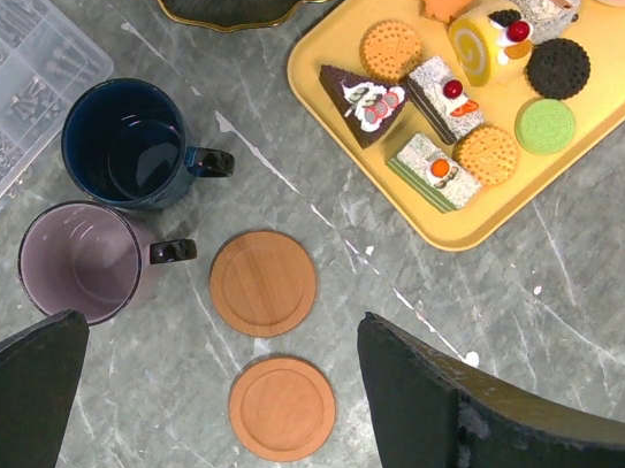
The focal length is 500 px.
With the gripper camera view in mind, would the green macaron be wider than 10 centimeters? No
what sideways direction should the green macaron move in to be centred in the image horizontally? Left
